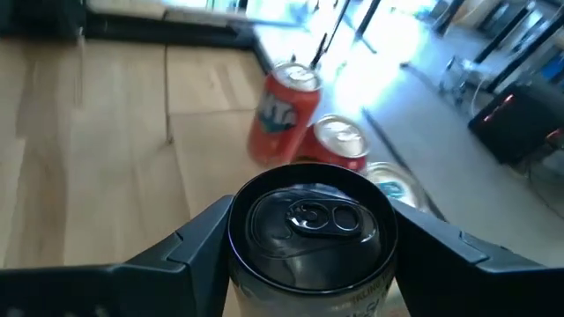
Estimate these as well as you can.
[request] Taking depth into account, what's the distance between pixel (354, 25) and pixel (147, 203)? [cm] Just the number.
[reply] 345.2
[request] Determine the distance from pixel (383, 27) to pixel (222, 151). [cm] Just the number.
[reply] 377.2
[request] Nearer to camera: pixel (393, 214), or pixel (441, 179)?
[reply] pixel (393, 214)
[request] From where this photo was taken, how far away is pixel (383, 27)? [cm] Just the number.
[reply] 352.5
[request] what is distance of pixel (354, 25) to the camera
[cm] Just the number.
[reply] 326.1
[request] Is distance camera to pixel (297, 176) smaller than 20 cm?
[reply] yes
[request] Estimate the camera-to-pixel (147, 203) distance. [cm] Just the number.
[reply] 34.2
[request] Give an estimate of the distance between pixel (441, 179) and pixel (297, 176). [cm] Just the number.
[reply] 215.5
